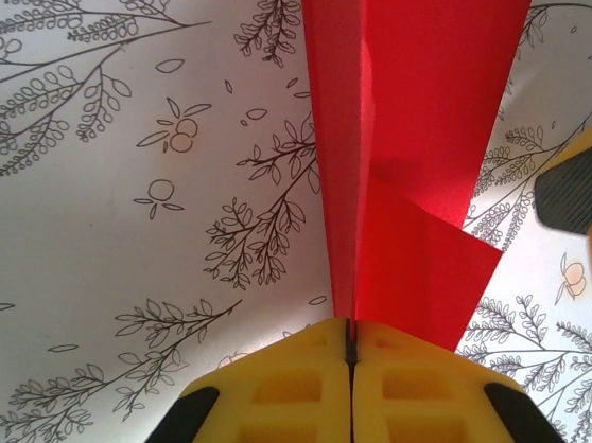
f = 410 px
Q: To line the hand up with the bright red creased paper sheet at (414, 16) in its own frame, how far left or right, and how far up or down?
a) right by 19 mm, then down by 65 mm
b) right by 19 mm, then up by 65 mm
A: b) right by 19 mm, then up by 65 mm
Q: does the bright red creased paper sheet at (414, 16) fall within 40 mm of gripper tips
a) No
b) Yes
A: a) No
